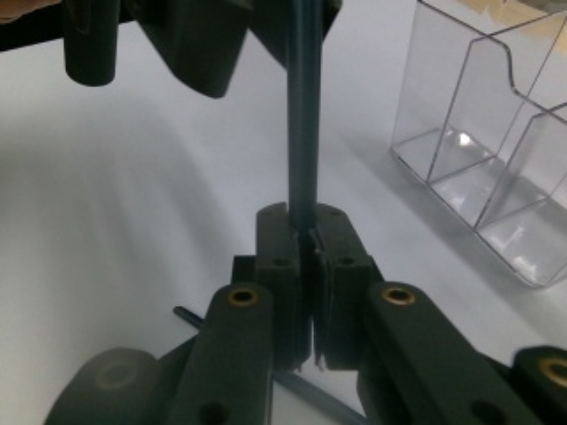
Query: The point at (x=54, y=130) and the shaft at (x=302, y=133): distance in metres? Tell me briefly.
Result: Roughly 0.308 meters in a straight line.
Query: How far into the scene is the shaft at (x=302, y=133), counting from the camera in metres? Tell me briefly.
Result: Approximately 0.082 meters.
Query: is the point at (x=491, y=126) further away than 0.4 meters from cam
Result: no
